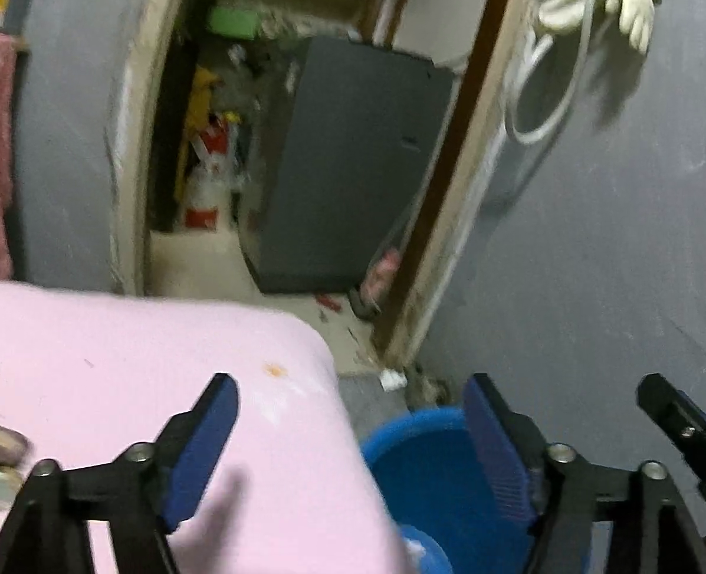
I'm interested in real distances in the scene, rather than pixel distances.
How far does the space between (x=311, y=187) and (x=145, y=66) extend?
639 millimetres

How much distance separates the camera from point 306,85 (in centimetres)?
86.8

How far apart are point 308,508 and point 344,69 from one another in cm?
101.5

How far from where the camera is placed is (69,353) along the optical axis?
0.628 feet

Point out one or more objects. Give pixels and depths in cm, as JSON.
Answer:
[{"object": "grey wall", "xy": [640, 240], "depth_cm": 50.5}, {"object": "pink-covered table", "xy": [109, 358], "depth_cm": 20.3}, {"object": "grey fridge", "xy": [357, 164], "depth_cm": 105.7}, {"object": "blue bucket", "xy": [434, 482], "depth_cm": 41.1}]

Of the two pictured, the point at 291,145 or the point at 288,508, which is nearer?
the point at 288,508

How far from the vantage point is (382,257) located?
1247 millimetres

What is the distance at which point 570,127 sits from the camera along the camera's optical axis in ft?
2.101

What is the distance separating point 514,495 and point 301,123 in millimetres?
1007

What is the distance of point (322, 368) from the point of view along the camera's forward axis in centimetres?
26.8

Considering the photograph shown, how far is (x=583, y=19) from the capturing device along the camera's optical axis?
463mm

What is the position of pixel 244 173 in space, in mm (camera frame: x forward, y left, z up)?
(1461, 467, 491)

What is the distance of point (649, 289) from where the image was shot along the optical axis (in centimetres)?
48.8

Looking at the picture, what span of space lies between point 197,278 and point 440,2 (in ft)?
4.756

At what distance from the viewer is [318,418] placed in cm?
21.8

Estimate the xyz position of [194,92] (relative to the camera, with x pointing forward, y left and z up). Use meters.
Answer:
(1.221, 0.642, 0.791)

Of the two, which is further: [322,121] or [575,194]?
[322,121]
